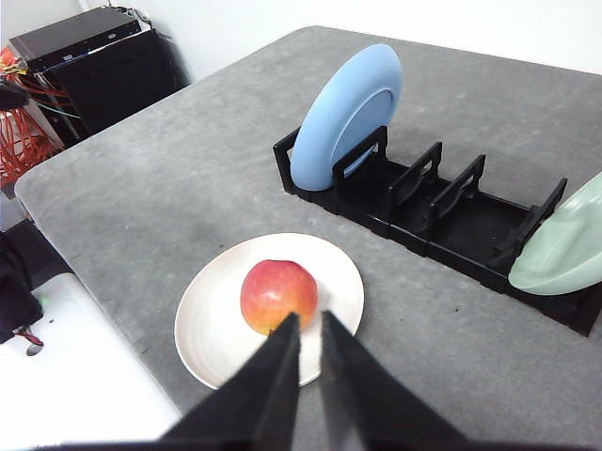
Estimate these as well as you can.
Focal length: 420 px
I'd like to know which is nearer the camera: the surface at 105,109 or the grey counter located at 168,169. The grey counter located at 168,169, I think.
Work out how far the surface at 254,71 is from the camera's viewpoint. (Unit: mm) The surface at 254,71 sits about 946 millimetres away.
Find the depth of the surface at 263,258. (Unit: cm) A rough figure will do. It's 51 centimetres away.
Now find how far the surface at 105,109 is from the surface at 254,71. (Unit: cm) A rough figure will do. Approximately 95 centimetres.
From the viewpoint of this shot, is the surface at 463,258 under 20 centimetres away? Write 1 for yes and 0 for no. 0
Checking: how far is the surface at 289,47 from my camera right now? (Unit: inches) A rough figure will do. 40 inches from the camera.
